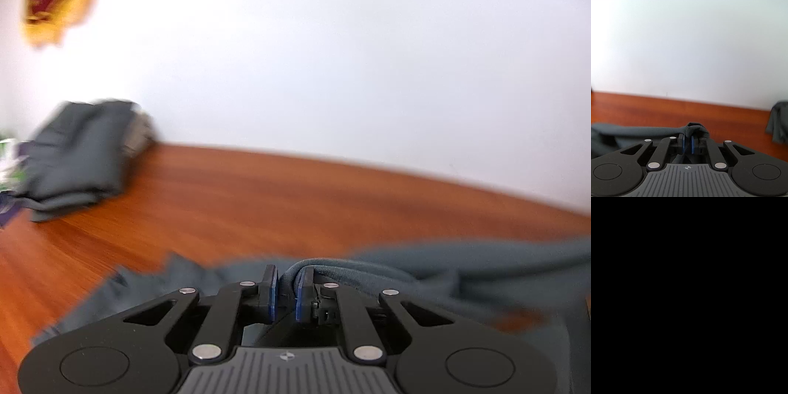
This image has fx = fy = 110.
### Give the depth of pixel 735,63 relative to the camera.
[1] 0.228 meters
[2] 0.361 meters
2

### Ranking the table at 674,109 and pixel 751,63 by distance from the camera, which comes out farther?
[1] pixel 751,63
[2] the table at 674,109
2

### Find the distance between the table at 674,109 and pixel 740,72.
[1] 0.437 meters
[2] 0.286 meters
2

